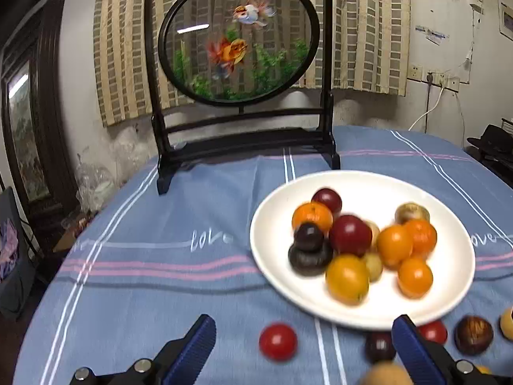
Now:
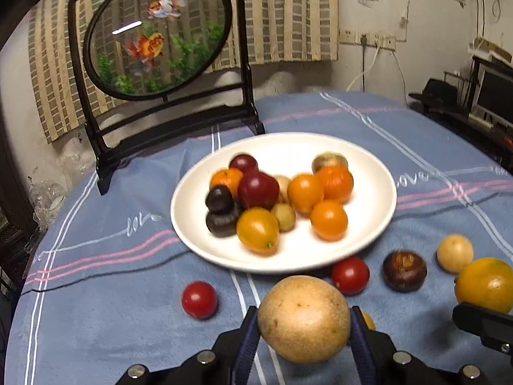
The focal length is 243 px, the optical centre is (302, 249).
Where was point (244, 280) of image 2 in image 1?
[327, 329]
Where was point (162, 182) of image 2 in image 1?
[231, 198]
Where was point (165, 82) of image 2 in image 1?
[244, 92]
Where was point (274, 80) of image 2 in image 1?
[340, 107]
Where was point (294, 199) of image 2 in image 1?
[384, 250]
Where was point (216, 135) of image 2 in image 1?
[289, 158]
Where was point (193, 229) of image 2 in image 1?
[274, 262]
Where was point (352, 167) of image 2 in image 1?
[433, 222]
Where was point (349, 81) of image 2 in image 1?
[413, 119]
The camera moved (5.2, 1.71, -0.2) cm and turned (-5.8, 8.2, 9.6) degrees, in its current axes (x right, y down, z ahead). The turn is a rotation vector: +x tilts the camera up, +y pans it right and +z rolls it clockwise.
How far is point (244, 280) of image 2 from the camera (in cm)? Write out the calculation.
In image 1: (327, 329)
Lens distortion: small
Corrected for the turn = (327, 329) rotated by (5.8, -8.2, -9.6) degrees = (303, 300)
Parallax in x = 303 - 244 = 59 px
Pixels from centre = 303 - 302 = 1 px
Depth = (focal length * move right - pixels from centre * move ahead) / parallax = (243 * 5.2 - 1 * (-0.2)) / 59 = (1263.6 - (-0.2)) / 59 = 1263.8 / 59 = 21.4 cm
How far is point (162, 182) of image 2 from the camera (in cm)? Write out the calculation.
In image 1: (231, 198)
Lens distortion: too large to triangulate
Estimated depth: about 32.1 cm
